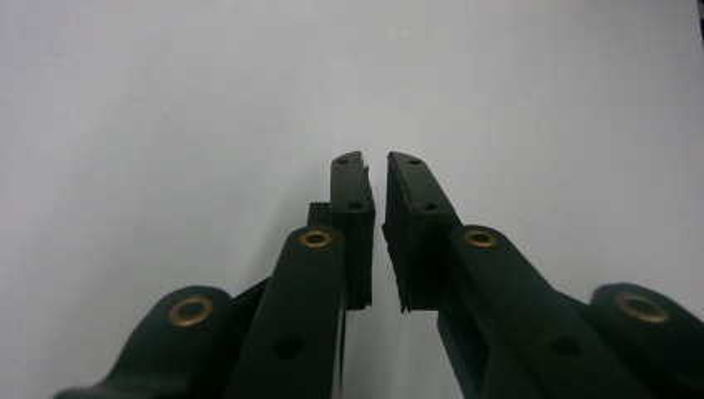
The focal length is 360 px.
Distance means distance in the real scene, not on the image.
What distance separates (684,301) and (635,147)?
0.066m

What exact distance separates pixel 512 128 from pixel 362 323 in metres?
0.101

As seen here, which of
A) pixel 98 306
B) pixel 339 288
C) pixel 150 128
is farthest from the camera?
pixel 150 128

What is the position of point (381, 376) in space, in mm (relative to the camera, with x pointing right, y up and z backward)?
(9, -53, -108)

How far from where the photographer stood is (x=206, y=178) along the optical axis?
0.399 feet

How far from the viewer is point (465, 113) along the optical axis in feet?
0.489

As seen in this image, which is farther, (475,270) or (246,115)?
(246,115)

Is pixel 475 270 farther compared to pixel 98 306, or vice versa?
pixel 98 306

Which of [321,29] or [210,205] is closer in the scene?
[210,205]

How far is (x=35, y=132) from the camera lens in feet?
0.385

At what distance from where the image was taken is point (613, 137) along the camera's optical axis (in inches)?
6.21

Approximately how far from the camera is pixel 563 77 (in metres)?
0.166

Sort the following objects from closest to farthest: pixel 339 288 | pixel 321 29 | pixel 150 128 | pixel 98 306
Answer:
pixel 339 288, pixel 98 306, pixel 150 128, pixel 321 29

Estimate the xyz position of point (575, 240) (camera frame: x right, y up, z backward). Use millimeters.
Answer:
(85, -15, -136)

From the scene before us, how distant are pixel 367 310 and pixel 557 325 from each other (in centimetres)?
6.8

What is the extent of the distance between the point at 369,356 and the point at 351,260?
44 millimetres

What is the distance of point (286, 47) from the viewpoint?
0.146 metres

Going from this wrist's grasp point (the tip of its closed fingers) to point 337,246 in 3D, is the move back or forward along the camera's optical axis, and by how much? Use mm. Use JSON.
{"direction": "back", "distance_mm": 39}

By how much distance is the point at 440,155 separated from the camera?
0.140m

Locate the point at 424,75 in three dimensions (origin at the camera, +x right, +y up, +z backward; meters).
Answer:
(0.030, 0.053, -0.153)

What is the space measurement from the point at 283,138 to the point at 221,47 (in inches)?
1.85

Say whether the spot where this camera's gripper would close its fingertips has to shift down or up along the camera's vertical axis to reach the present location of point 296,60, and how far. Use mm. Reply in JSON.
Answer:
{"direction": "up", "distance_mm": 58}

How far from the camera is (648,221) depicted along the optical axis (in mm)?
145

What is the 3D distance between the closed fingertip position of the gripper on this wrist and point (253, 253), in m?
0.044

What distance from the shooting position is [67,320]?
0.330 feet

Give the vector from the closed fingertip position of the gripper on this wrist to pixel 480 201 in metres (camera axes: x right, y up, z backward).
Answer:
(0.038, 0.001, -0.024)

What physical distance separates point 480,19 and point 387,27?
0.157 ft
